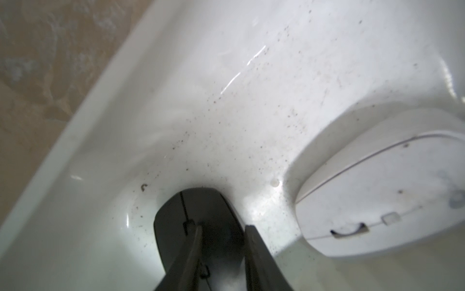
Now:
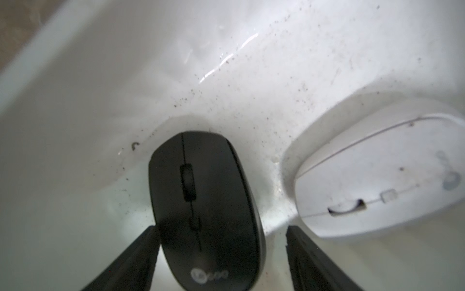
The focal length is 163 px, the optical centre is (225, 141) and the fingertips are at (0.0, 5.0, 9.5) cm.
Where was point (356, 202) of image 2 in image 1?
[358, 225]
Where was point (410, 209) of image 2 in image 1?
[416, 229]
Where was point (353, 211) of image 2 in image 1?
[356, 233]
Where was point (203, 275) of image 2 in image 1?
out of view
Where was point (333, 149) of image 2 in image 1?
[328, 173]
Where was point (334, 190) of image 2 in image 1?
[334, 215]
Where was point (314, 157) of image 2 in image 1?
[311, 180]
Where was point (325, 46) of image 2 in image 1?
[310, 70]
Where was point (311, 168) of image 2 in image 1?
[308, 194]
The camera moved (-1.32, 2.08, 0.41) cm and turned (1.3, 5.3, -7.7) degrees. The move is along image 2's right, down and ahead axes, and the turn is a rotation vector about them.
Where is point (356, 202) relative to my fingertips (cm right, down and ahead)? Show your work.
In image 1: (358, 225)
Lens distortion: small
With the camera's turn undone = (358, 225) rotated by (-1.3, -5.3, 7.7) degrees = (324, 239)
Disparity in y = 239 - 202 = 37 px
Pixels from centre = 239 - 141 = 98 px
Depth = (focal length * move down - pixels from centre * move ahead) / disparity = (163 * 2.08 - 98 * 0.41) / 37 = (339.04 - 40.18) / 37 = 298.86 / 37 = 8.1 cm
Right of the camera = (x - centre x) * depth / focal length = (356 - 225) * 8.1 / 163 = 6.5 cm
Down from the camera = (y - centre y) * depth / focal length = (202 - 141) * 8.1 / 163 = 3.0 cm
From the fingertips = (right, down, depth) - fingertips = (6.5, 3.0, 8.1) - (0.0, 5.0, 9.5) = (6.5, -2.0, -1.4) cm
Is that point where the fingertips would close? no
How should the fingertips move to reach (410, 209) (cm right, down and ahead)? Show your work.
In image 1: (416, 229)
Lens distortion: small
With the camera's turn undone = (416, 229) rotated by (-1.3, -5.3, 7.7) degrees = (374, 247)
Disparity in y = 247 - 209 = 38 px
Pixels from centre = 247 - 141 = 106 px
Depth = (focal length * move down - pixels from centre * move ahead) / disparity = (163 * 2.08 - 106 * 0.41) / 38 = (339.04 - 43.46) / 38 = 295.58 / 38 = 7.8 cm
Right of the camera ≈ 8.9 cm
Down from the camera ≈ 3.1 cm
From the fingertips = (right, down, depth) - fingertips = (8.9, 3.1, 7.8) - (0.0, 5.0, 9.5) = (8.9, -1.9, -1.7) cm
Is that point where the fingertips would close? no
